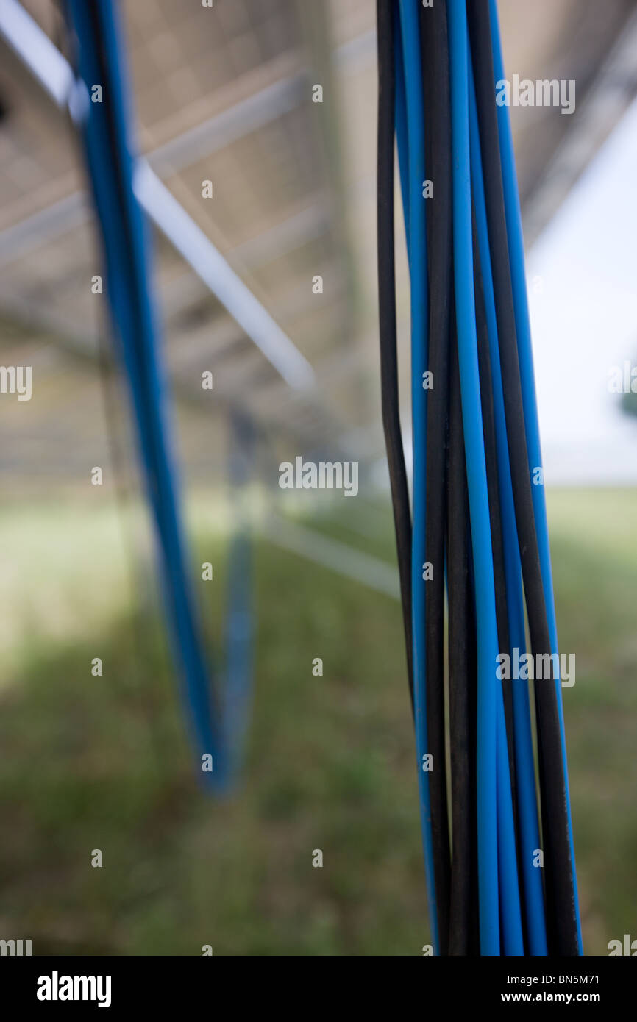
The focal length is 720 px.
- How far away from the viewer does the blue cable at (513,571) sit? Measure in cm. Return JSON.
- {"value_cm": 22.0}
- What's the depth of the black cable at (494,524) in this frame? Measure in cm. Return JSON.
- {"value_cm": 21.4}
